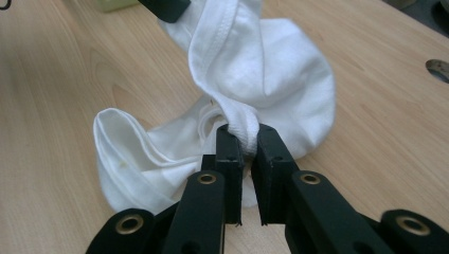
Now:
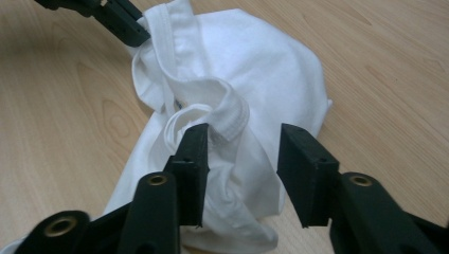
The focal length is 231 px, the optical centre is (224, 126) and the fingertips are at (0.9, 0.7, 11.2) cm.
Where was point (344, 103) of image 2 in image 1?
[344, 134]
